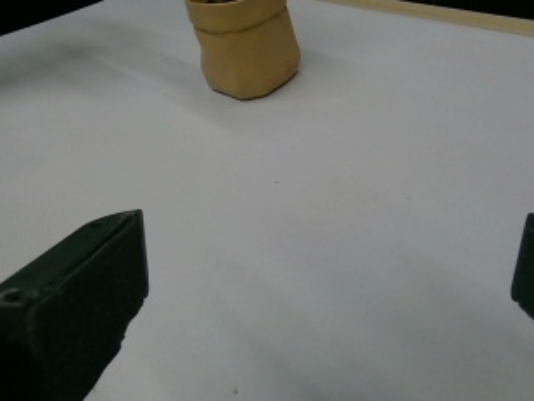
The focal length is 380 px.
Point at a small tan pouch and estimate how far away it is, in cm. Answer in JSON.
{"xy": [246, 38], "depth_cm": 27.9}
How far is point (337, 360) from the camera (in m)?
0.153
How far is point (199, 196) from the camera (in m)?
0.236
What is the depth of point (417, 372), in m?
0.145
